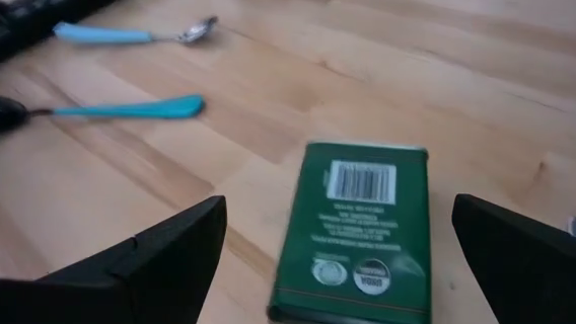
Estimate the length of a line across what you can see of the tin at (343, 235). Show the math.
Real size ~ 5.6 cm
Edge pixels: (285, 235), (429, 235)
Apparent size = 429 - 285 = 144 px
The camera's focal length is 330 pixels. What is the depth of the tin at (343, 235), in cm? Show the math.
Distance = focal length * real size / apparent size = 330 * 5.6 / 144 = 12.8 cm
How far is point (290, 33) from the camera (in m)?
0.28
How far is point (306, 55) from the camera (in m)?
0.26
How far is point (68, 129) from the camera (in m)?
0.23
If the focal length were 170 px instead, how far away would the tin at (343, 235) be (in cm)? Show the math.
Distance = focal length * real size / apparent size = 170 * 5.6 / 144 = 6.6 cm
